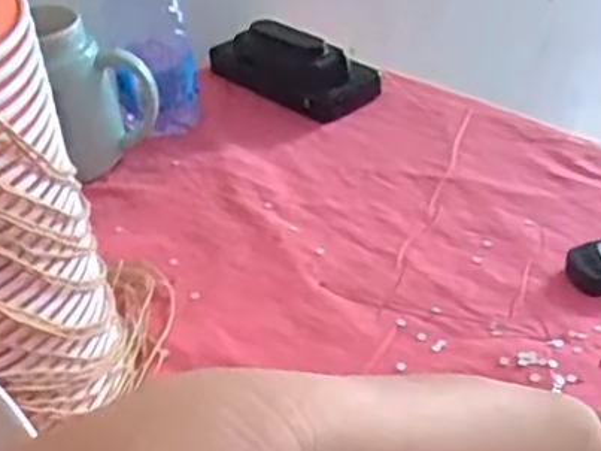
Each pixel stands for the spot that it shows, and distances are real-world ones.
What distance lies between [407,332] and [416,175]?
0.576ft

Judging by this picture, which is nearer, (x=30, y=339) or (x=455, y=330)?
(x=30, y=339)

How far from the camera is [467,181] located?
0.62 m

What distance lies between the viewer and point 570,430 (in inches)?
12.26

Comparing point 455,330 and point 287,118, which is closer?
point 455,330

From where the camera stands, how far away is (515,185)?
0.61 metres

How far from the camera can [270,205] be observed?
0.60 metres

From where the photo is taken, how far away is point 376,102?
0.73 m

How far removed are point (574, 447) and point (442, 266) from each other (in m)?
0.24

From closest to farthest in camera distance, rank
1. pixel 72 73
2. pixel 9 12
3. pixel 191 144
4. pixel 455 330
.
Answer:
pixel 9 12 → pixel 455 330 → pixel 72 73 → pixel 191 144

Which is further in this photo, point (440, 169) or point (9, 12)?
point (440, 169)

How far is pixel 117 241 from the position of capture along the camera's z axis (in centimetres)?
57.7

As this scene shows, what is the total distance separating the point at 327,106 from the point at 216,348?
0.937ft

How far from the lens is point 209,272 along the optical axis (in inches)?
21.46

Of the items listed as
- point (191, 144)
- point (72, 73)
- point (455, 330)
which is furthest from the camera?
point (191, 144)

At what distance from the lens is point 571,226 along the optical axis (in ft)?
1.89

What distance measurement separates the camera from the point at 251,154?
2.169 feet

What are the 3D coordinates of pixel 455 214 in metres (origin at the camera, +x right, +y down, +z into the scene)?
(0.109, -0.008, 0.593)

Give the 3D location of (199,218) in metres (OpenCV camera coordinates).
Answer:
(-0.070, -0.005, 0.595)

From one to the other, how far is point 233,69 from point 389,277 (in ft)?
0.99

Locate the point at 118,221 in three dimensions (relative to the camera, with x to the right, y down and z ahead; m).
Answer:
(-0.124, -0.003, 0.593)

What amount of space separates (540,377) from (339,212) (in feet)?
0.65

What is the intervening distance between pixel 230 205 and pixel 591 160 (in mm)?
276
